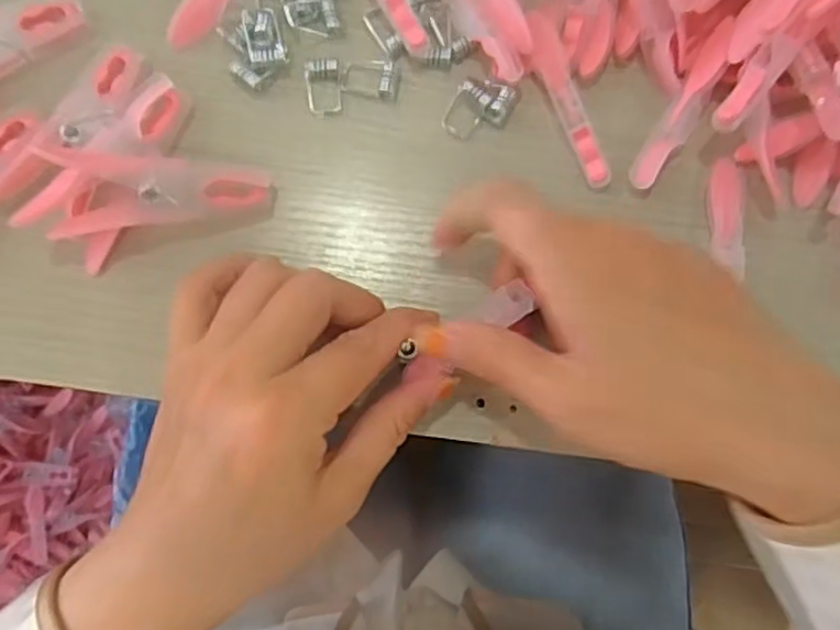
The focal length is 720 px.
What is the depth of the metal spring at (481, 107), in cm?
30.2
